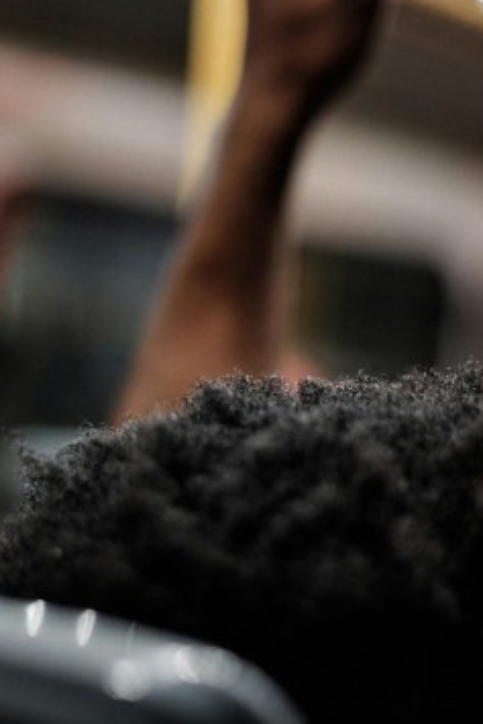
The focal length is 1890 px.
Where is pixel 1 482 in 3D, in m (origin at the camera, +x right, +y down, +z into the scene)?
(-0.90, 0.45, 7.11)

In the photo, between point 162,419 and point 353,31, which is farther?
point 353,31

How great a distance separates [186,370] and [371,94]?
5.34m

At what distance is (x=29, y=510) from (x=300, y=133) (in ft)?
2.84

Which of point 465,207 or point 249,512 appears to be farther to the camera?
point 465,207

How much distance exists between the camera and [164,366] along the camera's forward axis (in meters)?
1.78

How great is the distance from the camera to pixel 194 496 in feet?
2.75

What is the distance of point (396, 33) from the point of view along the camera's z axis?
15.8 feet

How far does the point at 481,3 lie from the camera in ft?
11.0

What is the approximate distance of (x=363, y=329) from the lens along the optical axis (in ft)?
26.0

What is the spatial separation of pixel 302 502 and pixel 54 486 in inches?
6.9

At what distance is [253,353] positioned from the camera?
5.83 feet

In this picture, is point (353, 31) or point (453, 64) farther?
point (453, 64)

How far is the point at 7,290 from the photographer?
711 centimetres

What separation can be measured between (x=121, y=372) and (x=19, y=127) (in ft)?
3.17

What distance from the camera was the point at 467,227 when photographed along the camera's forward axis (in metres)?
8.21

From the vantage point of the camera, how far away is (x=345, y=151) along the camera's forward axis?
7533mm

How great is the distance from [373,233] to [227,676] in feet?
24.2

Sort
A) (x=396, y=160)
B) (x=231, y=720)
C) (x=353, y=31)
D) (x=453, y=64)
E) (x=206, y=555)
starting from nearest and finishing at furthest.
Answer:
1. (x=231, y=720)
2. (x=206, y=555)
3. (x=353, y=31)
4. (x=453, y=64)
5. (x=396, y=160)

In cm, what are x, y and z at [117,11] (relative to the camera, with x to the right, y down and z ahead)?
(-40, -111, 603)

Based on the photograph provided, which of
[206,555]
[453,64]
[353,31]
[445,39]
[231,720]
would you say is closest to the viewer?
[231,720]

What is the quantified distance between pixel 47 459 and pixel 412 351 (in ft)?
23.9

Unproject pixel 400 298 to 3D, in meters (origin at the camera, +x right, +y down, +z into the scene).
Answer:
(0.69, -0.27, 8.16)
